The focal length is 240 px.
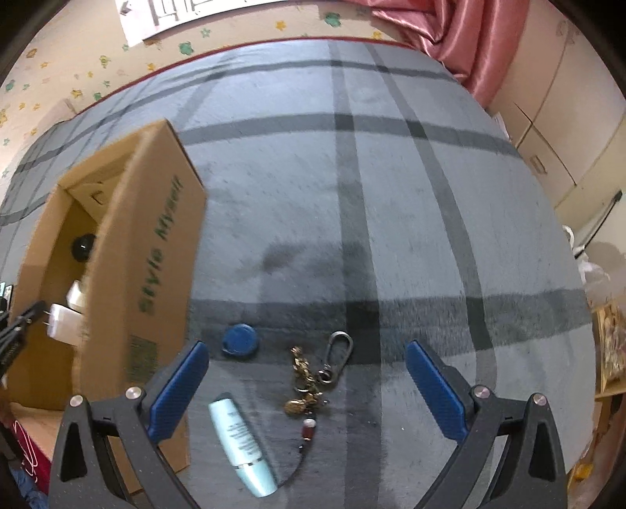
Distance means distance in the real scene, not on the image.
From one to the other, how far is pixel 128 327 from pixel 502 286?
0.329 metres

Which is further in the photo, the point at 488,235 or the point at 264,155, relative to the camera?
the point at 264,155

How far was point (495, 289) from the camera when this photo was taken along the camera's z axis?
0.194 meters

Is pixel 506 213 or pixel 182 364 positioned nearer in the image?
pixel 182 364

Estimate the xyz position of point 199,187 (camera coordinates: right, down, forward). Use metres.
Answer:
(-0.120, -0.092, 0.233)

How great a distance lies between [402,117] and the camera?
31.7 centimetres

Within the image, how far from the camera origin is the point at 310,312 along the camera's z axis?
0.656 feet

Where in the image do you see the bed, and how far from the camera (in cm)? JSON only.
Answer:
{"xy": [391, 215], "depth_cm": 23.4}

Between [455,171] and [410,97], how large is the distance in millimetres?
225

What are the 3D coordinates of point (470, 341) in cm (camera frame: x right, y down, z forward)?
(14.6, 6.3, 17.6)

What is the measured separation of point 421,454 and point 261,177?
0.327 m

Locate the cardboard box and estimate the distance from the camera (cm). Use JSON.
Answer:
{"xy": [117, 251], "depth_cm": 11.6}

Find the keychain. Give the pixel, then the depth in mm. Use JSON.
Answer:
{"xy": [312, 379], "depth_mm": 176}

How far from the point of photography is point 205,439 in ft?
0.511

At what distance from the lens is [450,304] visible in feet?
0.631

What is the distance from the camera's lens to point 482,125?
312 millimetres

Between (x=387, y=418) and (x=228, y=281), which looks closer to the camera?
(x=387, y=418)

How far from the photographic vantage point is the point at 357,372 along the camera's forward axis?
177 millimetres

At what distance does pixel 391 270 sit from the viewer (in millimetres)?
210

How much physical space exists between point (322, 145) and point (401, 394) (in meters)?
0.296
